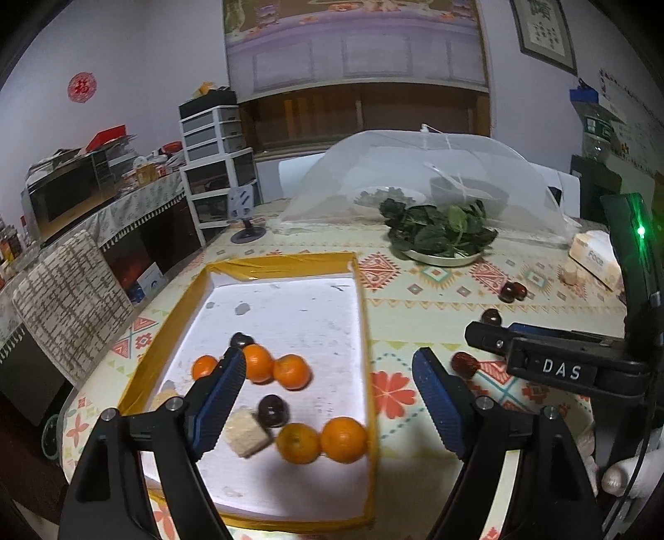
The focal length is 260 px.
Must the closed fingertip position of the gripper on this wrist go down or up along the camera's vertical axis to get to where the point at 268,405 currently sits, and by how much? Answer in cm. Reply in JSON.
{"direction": "down", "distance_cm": 6.8}

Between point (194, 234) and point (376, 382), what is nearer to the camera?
point (376, 382)

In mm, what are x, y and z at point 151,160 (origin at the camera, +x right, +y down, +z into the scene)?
(-1110, -756, 1169)

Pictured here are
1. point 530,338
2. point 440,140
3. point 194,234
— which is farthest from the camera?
point 194,234

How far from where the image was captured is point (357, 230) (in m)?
0.51

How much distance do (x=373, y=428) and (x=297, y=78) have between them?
1606mm

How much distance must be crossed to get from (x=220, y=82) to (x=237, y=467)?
1.87m

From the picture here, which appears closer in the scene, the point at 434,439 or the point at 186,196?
the point at 434,439

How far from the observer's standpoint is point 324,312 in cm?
31.3

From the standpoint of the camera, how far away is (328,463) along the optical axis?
0.533 ft

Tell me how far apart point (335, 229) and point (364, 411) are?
0.39m

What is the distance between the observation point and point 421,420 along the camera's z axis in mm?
187

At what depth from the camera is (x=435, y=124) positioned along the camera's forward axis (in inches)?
48.54

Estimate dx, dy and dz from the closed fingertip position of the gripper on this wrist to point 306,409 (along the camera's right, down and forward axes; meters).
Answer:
(-0.020, 0.079, 0.076)

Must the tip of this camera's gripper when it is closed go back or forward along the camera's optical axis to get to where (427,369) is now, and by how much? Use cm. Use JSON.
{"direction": "back", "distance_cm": 3.4}

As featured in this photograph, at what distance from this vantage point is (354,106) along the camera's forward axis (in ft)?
4.20

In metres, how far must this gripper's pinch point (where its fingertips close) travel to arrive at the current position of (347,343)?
0.14

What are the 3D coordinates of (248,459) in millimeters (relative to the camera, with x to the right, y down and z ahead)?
(-67, 147, 166)

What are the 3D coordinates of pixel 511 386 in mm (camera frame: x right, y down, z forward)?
(181, 105, 191)

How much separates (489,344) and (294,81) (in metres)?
1.58

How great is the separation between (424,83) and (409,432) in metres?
1.53

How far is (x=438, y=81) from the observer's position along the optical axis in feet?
3.20

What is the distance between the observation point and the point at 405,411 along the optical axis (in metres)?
0.20

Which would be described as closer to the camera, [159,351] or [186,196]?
[159,351]

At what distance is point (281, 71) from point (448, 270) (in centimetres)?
149.1

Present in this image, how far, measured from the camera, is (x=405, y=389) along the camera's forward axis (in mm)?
216

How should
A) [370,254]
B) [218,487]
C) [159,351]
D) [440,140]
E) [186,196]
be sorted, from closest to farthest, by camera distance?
[218,487], [159,351], [370,254], [440,140], [186,196]
